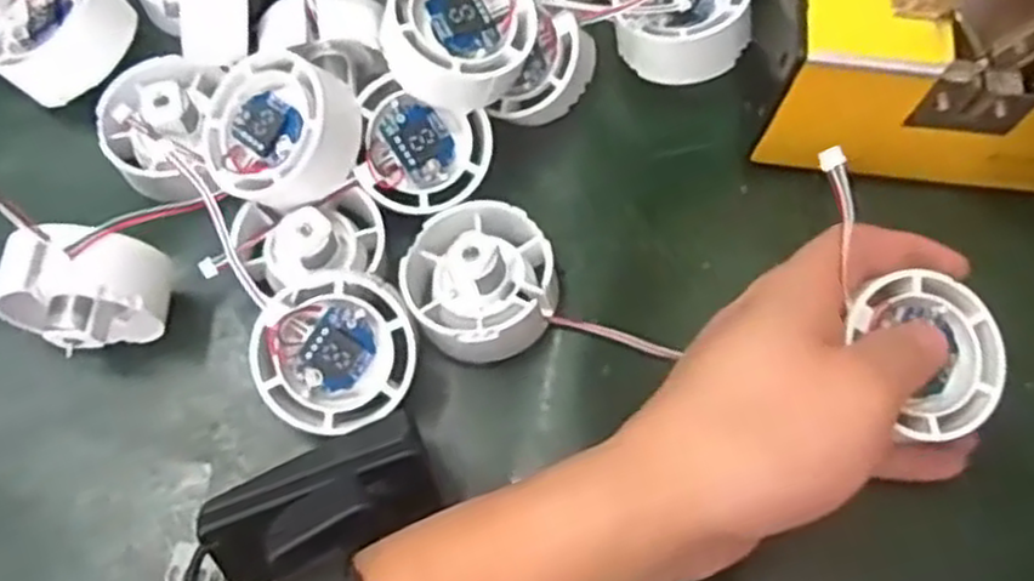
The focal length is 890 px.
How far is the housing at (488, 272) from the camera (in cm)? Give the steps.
Opposite edges: (478, 200), (478, 364)
True span: about 6.0 cm
Span in pixels = 364 - 200 = 164 px
Distance from the camera = focal length * true span / span in pixels = 890 * 6.0 / 164 = 32.6 cm
